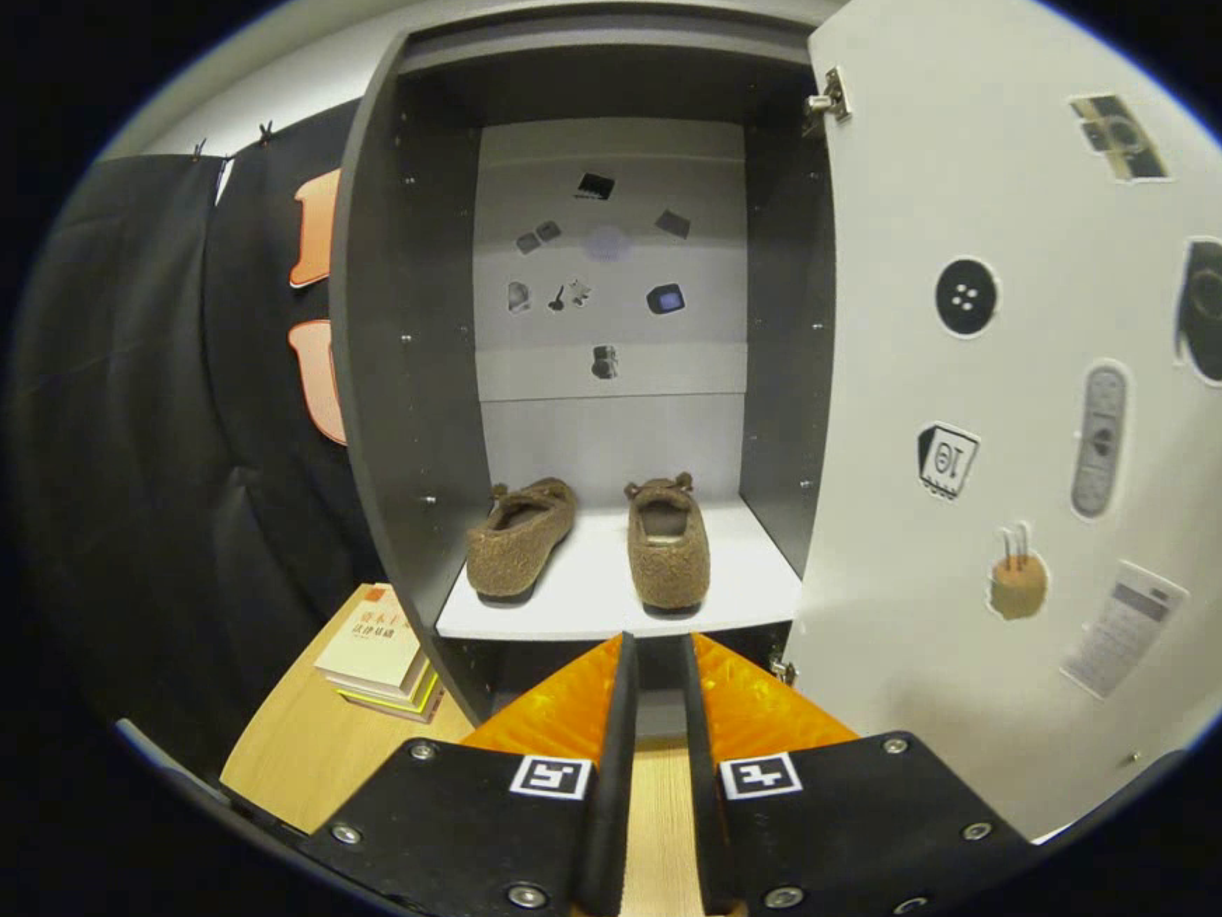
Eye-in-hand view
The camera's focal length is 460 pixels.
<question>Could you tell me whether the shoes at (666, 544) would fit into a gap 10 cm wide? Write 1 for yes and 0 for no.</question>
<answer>1</answer>
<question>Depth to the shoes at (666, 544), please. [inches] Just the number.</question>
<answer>15.6</answer>
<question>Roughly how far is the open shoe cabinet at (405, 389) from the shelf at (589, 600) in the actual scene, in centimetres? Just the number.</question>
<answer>29.0</answer>
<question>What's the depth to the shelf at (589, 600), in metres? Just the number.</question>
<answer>0.426</answer>
